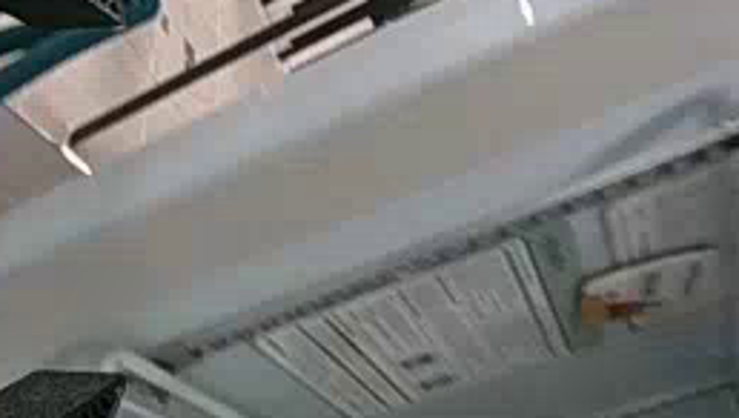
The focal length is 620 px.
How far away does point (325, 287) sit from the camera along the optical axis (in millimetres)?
283

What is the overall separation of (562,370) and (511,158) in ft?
0.68

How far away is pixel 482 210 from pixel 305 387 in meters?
0.16

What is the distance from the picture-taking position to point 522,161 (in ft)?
0.79

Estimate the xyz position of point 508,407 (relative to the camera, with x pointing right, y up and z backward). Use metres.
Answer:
(0.093, -0.134, -0.424)

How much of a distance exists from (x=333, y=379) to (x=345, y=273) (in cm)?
10.1

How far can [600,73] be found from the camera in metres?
0.22

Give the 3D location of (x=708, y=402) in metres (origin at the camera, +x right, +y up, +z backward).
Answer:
(0.251, -0.143, -0.469)

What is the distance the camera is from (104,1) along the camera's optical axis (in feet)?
0.50

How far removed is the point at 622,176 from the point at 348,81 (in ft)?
0.39

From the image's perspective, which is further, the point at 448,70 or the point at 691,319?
the point at 691,319

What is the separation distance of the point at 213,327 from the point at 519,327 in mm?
163

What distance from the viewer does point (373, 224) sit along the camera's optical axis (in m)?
0.26

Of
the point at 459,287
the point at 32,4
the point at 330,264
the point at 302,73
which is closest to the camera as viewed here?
the point at 32,4

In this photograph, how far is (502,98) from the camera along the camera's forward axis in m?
0.23

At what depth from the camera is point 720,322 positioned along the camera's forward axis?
37.5 centimetres

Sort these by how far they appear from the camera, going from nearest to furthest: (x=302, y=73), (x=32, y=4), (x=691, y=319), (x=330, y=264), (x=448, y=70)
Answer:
(x=32, y=4), (x=448, y=70), (x=302, y=73), (x=330, y=264), (x=691, y=319)

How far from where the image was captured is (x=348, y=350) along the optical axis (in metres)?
0.33

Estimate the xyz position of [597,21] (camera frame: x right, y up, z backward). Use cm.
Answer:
(7.8, 6.5, -21.5)

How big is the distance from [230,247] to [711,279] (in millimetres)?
246

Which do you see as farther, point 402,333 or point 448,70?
point 402,333

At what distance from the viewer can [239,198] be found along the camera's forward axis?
249mm
